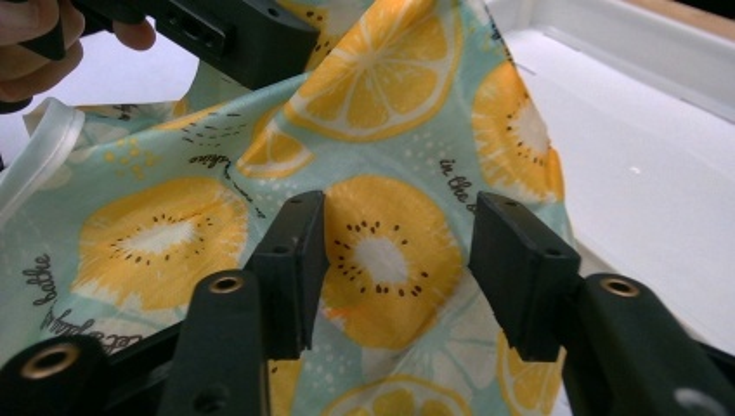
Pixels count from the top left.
[request] Tell me the distance between the camera and the cloth seen at <390, 78>. Round it.
[reply] 12 cm
[request] Tell me the distance between the camera and the point at <590, 241>. Round it.
[reply] 20 cm
[request] Tell me the distance between the camera and the point at <664, 271>. Round it.
[reply] 18 cm
[request] Tell me the distance between the camera and the point at <356, 103>. Round it.
[reply] 12 cm
[request] Tell me the distance between the camera and the point at <321, 222>. Round it.
[reply] 10 cm
[request] Tell me the distance between the camera and the point at <600, 241>. Round it.
[reply] 20 cm
[request] What's the straight distance from the cloth seen at <390, 78> over to the point at <675, 189>? Round it.
[reply] 20 cm
[request] What's the straight distance from the point at <600, 241> over to the point at <664, 271>? Round it.
[reply] 3 cm
